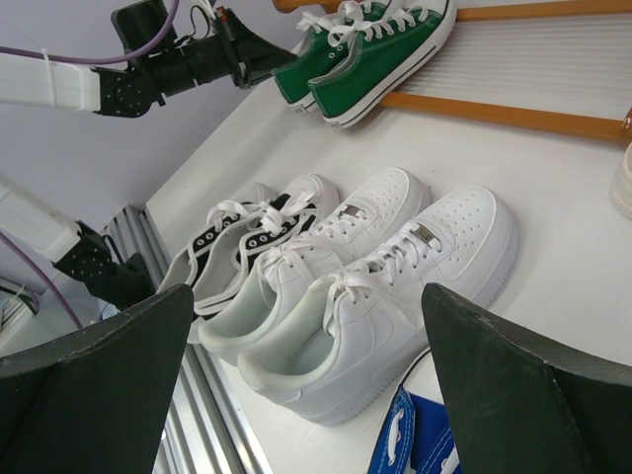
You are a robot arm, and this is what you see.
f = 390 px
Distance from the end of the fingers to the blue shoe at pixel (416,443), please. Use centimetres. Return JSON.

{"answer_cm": 20.0}

